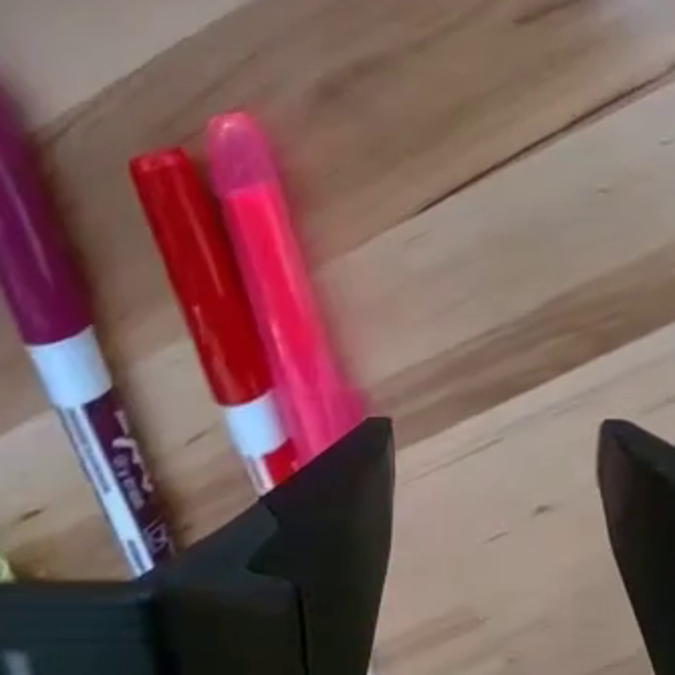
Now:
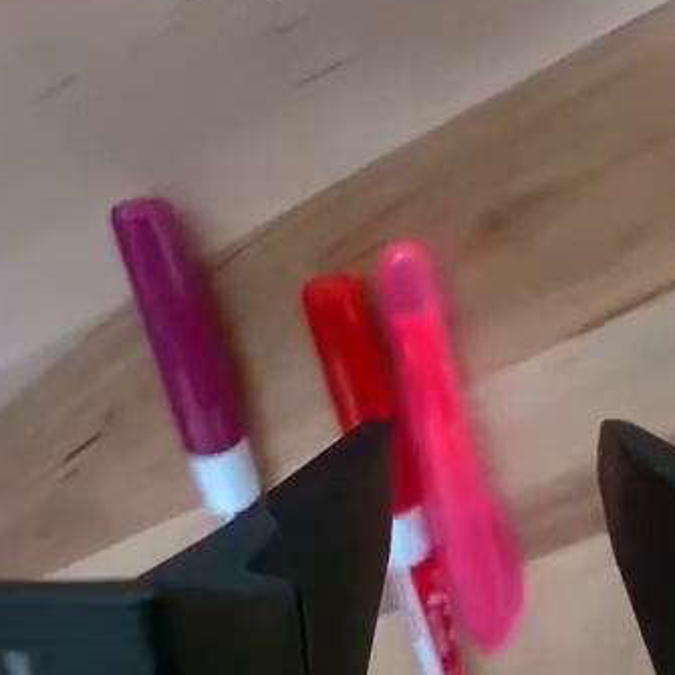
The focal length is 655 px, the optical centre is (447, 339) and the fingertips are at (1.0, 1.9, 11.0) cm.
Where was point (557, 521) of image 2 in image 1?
[418, 410]
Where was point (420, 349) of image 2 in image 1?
[261, 232]
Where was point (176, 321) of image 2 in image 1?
[1, 197]
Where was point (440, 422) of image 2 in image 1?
[288, 310]
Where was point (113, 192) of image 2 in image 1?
out of view
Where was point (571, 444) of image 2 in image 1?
[424, 328]
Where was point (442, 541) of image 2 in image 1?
[297, 432]
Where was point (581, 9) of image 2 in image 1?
out of view
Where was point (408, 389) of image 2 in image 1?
[252, 276]
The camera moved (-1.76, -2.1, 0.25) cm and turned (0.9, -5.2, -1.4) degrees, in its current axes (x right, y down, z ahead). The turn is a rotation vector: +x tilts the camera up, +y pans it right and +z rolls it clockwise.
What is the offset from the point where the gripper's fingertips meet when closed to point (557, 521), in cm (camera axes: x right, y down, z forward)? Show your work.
Same point in image 1: (418, 410)
Lens distortion: small
Without the rotation = (418, 410) rotated by (-0.9, 5.2, 1.4) degrees = (476, 420)
Disparity in y = 420 − 521 = -101 px
Pixels from centre = 420 − 339 = 81 px
Depth = (focal length × move down − pixels from centre × move ahead) ÷ disparity = (655 × (-2.1) − 81 × 0.25) ÷ (-101) = (-1375.5 − 20.25) ÷ (-101) = -1395.75 ÷ (-101) = 13.8 cm
Right of the camera = (x − centre x) × depth ÷ focal length = (557 − 447) × 13.8 ÷ 655 = 2.3 cm
Down from the camera = (y − centre y) × depth ÷ focal length = (521 − 339) × 13.8 ÷ 655 = 3.8 cm
Offset = (right, down, depth) − fingertips = (2.3, 3.8, 13.8) − (1.0, 1.9, 11.0) = (1.3, 1.9, 2.8) cm
Between the fingers? no
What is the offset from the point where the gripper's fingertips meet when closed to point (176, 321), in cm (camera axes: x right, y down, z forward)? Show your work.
Same point in image 1: (1, 197)
Lens distortion: small
Without the rotation = (1, 197) rotated by (-0.9, 5.2, 1.4) degrees = (88, 206)
Disparity in y = 206 − 321 = -115 px
Pixels from centre = 206 − 339 = -133 px
Depth = (focal length × move down − pixels from centre × move ahead) ÷ disparity = (655 × (-2.1) − (-133) × 0.25) ÷ (-115) = (-1375.5 − (-33.25)) ÷ (-115) = -1342.25 ÷ (-115) = 11.7 cm
Right of the camera = (x − centre x) × depth ÷ focal length = (176 − 447) × 11.7 ÷ 655 = -4.8 cm
Down from the camera = (y − centre y) × depth ÷ focal length = (321 − 339) × 11.7 ÷ 655 = -0.3 cm
Offset = (right, down, depth) − fingertips = (-4.8, -0.3, 11.7) − (1.0, 1.9, 11.0) = (-5.8, -2.2, 0.7) cm
Between the fingers? no
